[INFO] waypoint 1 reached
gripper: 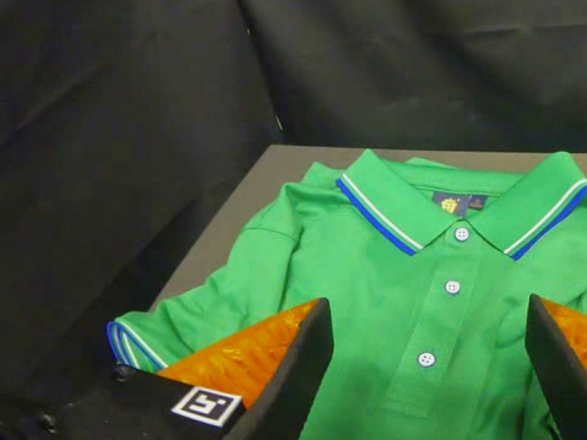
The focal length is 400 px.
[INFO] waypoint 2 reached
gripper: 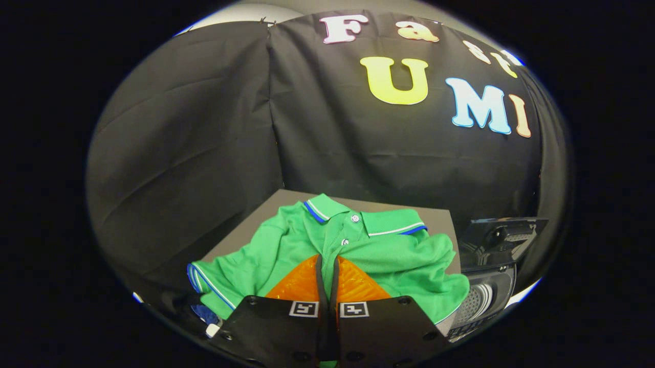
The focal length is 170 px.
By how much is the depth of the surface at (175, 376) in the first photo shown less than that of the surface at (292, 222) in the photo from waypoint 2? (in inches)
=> 5.6 inches.
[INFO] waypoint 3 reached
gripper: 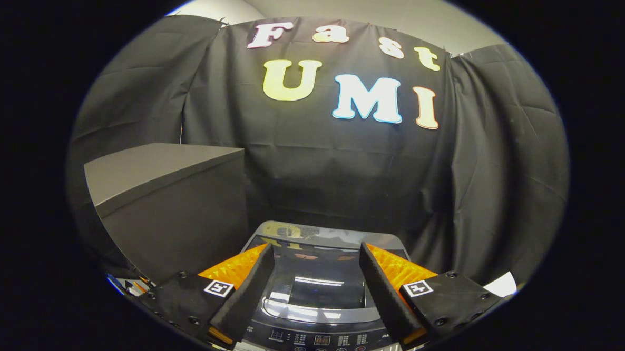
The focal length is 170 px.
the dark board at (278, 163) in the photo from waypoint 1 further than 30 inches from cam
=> Nope.
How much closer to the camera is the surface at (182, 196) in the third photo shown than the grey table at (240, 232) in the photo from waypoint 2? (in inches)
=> 3.5 inches.
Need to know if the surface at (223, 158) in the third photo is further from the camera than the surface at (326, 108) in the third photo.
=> Nope.
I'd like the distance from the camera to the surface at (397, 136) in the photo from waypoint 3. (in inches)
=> 31.5 inches.
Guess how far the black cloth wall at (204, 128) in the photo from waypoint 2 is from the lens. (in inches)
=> 18.1 inches.
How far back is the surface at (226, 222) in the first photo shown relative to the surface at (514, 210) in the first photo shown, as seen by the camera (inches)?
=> 5.8 inches.
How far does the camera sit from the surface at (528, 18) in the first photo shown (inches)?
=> 22.2 inches.
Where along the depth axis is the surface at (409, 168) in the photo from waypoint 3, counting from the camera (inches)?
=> 32.6 inches.
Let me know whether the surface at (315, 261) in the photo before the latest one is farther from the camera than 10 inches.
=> Nope.
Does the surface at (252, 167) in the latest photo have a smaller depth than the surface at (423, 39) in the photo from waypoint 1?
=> Nope.
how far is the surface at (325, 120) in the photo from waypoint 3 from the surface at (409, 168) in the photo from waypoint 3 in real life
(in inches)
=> 21.1 inches.
